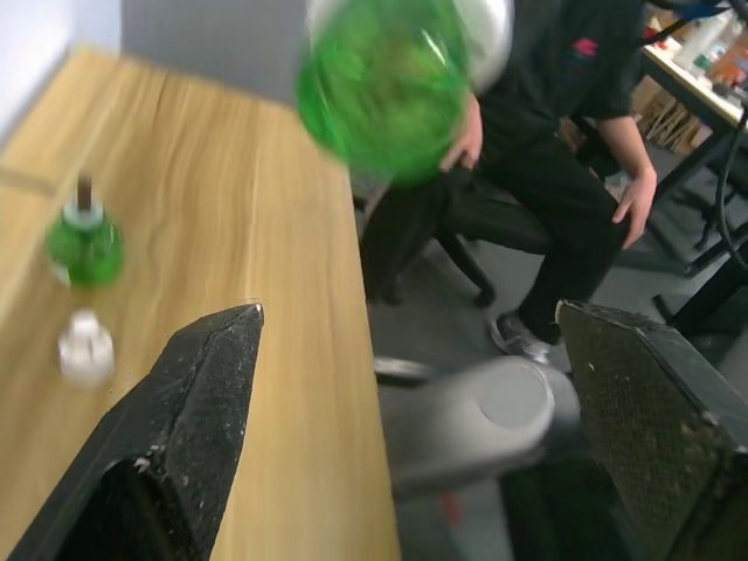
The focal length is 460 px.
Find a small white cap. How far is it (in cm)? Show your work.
Position in the image: (84, 347)
Endpoints: (57, 347), (112, 347)
Size in pixels = 112 - 57 = 55 px
Actual size: about 3.1 cm
Distance from the camera = focal length * actual size / size in pixels = 460 * 3.1 / 55 = 25.9 cm
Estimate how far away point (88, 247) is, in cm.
29.5
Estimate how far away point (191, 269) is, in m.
0.338
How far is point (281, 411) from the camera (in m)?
0.292
